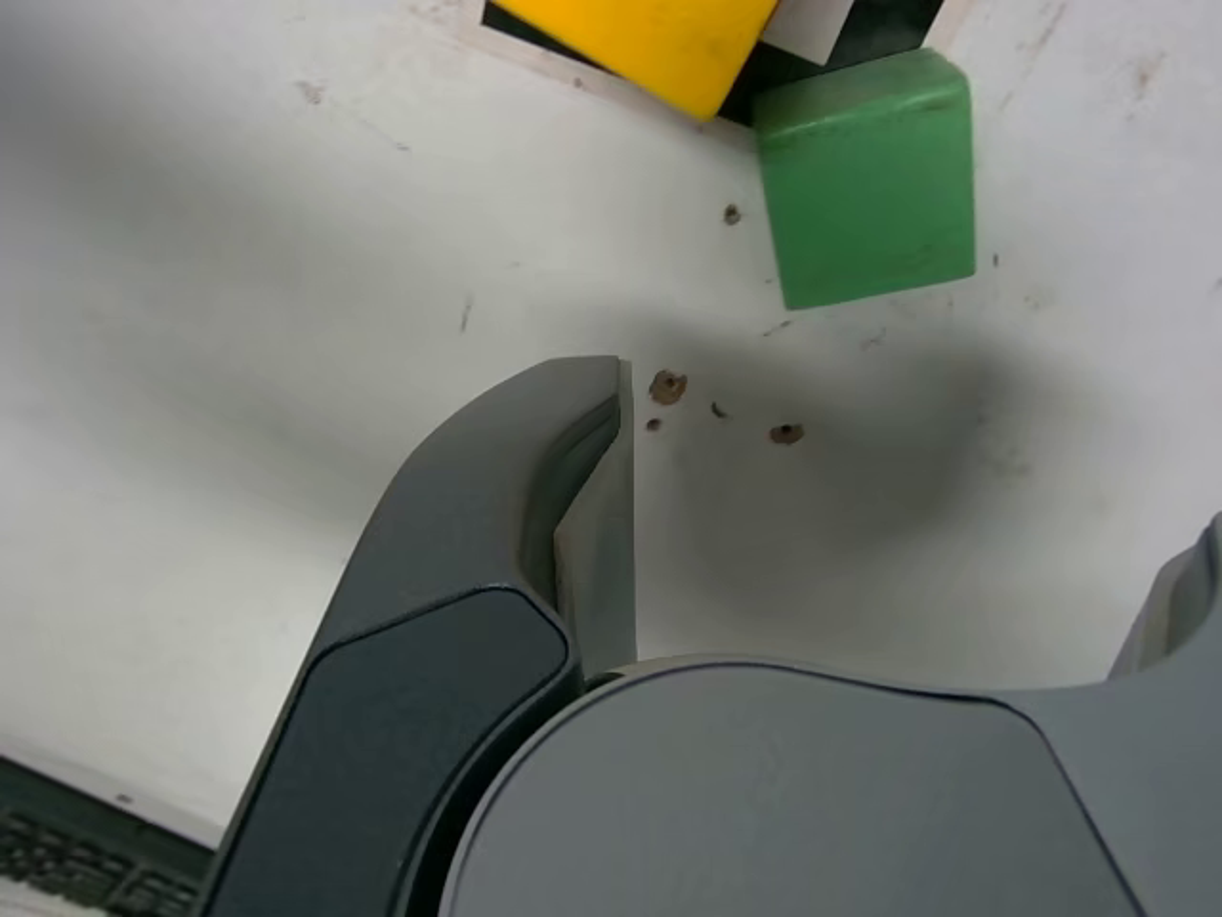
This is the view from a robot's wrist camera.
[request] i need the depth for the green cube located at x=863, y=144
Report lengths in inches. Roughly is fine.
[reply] Roughly 6 in.
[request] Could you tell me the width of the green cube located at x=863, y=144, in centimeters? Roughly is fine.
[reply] Roughly 4 cm.
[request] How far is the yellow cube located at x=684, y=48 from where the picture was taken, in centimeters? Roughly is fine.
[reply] The depth is 10 cm.
